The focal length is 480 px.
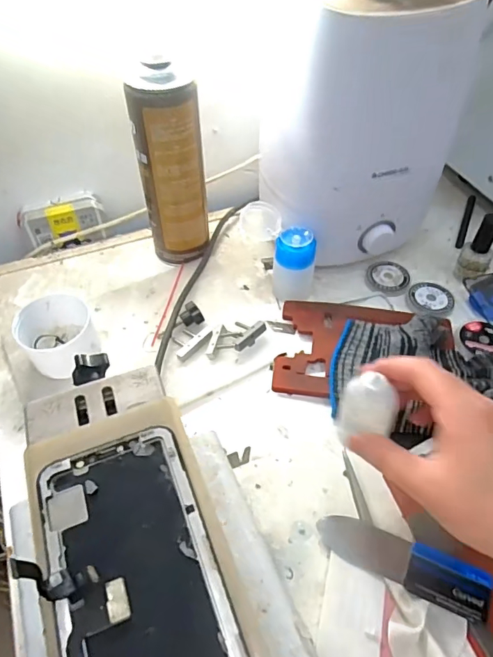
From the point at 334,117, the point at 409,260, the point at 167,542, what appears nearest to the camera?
the point at 167,542

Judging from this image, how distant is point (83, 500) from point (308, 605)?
194 mm

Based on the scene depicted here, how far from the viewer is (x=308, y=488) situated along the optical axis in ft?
1.261

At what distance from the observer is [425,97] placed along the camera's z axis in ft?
1.306

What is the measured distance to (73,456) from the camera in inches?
9.36

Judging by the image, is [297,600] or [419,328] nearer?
[297,600]

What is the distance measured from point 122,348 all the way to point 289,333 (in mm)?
165

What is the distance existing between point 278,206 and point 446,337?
0.211 m

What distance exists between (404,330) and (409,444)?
0.424 ft

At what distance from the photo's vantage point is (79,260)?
1.819 ft

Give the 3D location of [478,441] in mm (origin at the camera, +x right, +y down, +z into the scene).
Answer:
(131, 64, 270)

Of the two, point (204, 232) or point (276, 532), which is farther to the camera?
point (204, 232)

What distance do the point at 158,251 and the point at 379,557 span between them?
37.8cm

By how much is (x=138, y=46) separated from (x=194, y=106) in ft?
0.407

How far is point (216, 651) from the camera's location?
7.34 inches

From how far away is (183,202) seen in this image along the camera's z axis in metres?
0.491

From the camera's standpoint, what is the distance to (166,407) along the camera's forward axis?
256 mm

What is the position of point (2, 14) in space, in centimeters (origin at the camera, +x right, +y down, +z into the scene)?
(-21.5, -27.6, 42.2)

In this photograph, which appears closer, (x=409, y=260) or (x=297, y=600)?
(x=297, y=600)

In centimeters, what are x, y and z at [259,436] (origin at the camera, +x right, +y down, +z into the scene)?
(1.1, 9.3, 41.2)

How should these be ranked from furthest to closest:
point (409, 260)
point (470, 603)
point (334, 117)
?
1. point (409, 260)
2. point (334, 117)
3. point (470, 603)

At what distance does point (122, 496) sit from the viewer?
22.6 cm

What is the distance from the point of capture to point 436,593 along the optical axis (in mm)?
326
